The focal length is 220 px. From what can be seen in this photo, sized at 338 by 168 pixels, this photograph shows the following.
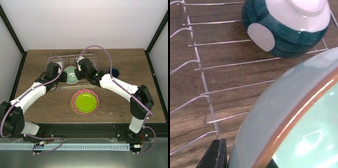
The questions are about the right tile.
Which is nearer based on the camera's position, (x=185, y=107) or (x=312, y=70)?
(x=312, y=70)

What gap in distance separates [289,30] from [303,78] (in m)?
0.188

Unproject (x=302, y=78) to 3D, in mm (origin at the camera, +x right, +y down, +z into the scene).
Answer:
(16, -2, 74)

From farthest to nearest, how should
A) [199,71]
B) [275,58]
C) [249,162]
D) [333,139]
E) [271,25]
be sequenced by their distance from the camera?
[275,58] → [199,71] → [271,25] → [333,139] → [249,162]

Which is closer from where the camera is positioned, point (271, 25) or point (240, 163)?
point (240, 163)

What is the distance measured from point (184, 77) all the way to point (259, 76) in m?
0.101

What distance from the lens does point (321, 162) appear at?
0.131 meters

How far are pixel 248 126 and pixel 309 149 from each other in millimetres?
61

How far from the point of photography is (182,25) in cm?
28.5

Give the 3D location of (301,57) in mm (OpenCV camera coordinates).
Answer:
(72, -41, 338)

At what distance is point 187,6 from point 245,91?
0.146 m

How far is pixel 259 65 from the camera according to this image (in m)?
0.307

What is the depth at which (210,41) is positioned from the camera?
0.959 ft

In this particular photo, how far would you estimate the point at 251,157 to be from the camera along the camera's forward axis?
0.063m

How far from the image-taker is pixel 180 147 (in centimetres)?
23.4

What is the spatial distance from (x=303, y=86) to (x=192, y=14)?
10.60 inches

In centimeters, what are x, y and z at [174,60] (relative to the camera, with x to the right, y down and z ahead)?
(-10.1, -2.9, 26.5)

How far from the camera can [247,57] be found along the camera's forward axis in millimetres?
305

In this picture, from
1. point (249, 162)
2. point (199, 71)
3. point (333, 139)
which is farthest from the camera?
point (199, 71)

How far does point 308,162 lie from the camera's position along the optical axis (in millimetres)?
129

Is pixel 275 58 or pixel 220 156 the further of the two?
pixel 275 58

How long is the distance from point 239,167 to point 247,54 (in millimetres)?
249

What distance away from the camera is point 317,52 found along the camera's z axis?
0.353m
